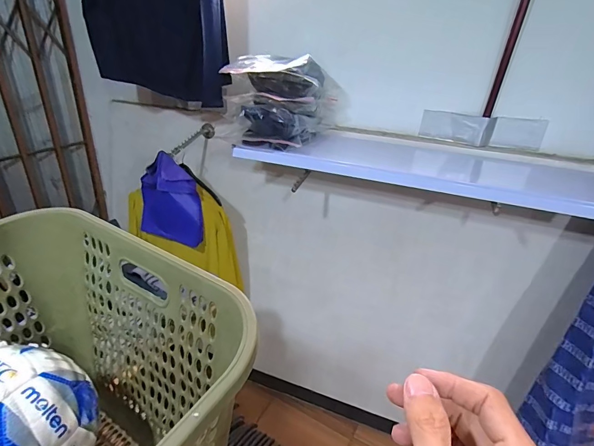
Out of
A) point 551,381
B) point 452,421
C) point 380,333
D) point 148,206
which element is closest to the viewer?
point 452,421

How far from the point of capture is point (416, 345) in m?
1.444

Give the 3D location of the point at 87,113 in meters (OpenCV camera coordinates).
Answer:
(-1.063, -0.557, 1.752)

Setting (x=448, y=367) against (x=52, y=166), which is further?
(x=52, y=166)

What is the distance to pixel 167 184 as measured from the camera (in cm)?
124.0

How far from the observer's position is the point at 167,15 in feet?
3.707

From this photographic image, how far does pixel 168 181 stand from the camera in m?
1.240

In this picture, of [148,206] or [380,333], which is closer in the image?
[148,206]

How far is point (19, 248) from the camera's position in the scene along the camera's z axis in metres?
0.473

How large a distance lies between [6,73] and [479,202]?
2007 mm

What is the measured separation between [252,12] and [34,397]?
1353 millimetres

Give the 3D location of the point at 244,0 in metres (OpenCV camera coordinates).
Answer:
(-0.193, -0.818, 1.268)

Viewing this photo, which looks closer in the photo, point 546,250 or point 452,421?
point 452,421

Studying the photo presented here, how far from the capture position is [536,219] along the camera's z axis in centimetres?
115.4

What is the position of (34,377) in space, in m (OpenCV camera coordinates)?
(-0.293, 0.173, 0.385)

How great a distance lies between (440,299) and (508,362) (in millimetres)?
326

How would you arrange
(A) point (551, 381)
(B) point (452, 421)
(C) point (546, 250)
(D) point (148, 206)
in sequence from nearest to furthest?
1. (B) point (452, 421)
2. (A) point (551, 381)
3. (C) point (546, 250)
4. (D) point (148, 206)

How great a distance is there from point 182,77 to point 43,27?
35.51 inches

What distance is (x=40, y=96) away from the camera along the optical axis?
1.639 meters

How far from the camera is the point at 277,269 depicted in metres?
1.584

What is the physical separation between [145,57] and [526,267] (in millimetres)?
1504

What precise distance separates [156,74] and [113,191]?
3.121 ft

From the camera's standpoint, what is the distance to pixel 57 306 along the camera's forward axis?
51.8 cm
